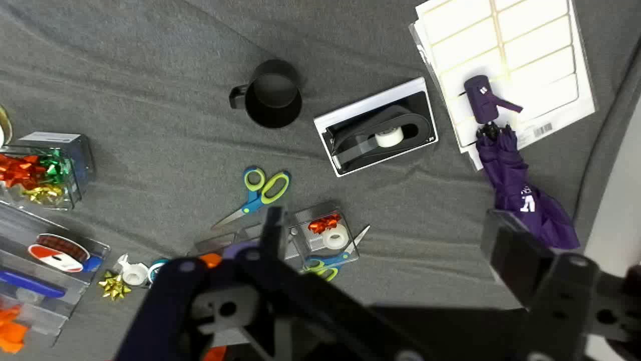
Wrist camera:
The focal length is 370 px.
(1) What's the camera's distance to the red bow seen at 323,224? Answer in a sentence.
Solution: The depth at the red bow seen at 323,224 is 0.737 metres.
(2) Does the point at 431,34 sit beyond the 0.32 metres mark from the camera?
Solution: Yes.
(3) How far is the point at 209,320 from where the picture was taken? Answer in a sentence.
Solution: The point at 209,320 has a depth from the camera of 0.112 metres.
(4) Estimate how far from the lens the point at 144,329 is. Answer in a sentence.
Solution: The point at 144,329 has a depth from the camera of 0.083 metres.
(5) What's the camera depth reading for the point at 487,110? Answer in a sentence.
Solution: In this image, the depth of the point at 487,110 is roughly 0.628 metres.
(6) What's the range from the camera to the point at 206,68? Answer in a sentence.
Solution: The range from the camera to the point at 206,68 is 0.592 metres.
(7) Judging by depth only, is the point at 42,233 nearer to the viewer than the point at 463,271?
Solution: Yes.
